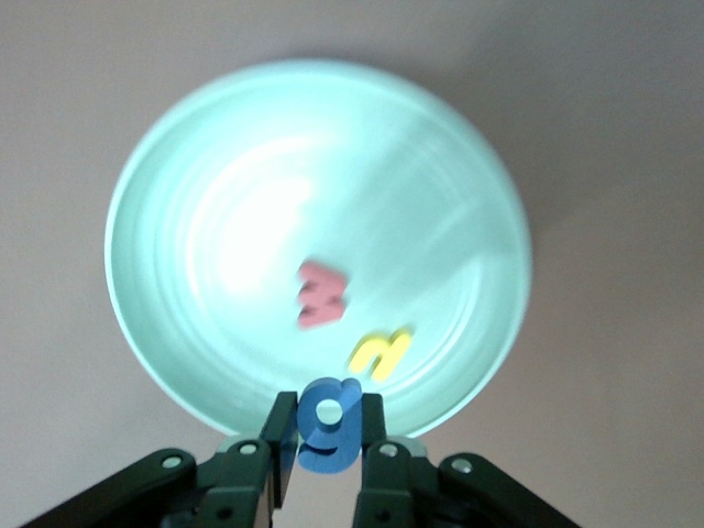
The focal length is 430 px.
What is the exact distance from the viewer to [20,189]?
21.5 cm

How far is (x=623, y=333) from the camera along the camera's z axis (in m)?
0.24

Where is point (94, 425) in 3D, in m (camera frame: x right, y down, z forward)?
(-0.168, 0.101, 0.271)

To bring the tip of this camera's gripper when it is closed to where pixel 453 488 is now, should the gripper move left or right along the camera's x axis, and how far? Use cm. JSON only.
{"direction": "right", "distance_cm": 3.5}

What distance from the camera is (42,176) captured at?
8.37 inches

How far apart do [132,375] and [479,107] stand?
244mm

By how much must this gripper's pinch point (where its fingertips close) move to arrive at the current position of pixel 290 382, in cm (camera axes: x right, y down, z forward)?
(-2.7, 0.3, 8.2)

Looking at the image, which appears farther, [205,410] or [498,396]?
[498,396]

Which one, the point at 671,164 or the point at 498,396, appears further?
the point at 498,396

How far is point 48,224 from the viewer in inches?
8.74

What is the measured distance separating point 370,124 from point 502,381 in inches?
6.49

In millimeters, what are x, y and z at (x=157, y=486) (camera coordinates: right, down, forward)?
(-47, 52, 100)

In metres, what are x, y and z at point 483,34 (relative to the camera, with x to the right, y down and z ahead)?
(0.056, -0.102, 0.184)

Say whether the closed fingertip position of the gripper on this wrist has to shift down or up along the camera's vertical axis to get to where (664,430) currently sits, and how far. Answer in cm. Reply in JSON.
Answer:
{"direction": "down", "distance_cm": 3.8}

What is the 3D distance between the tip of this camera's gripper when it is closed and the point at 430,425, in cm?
8.4

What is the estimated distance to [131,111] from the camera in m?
0.20

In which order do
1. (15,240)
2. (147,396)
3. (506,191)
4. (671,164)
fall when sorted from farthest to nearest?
(147,396) → (15,240) → (671,164) → (506,191)

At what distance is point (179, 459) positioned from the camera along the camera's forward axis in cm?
11.0

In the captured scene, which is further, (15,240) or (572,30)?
(15,240)

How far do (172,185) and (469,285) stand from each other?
153 millimetres

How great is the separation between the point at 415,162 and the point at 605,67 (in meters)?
0.09

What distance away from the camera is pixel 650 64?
0.19 metres

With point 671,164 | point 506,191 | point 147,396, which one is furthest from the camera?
point 147,396

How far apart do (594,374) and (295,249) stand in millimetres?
187

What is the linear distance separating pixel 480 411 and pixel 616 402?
0.266 ft

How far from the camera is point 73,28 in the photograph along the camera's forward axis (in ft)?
0.61

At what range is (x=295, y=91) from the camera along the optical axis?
0.575ft
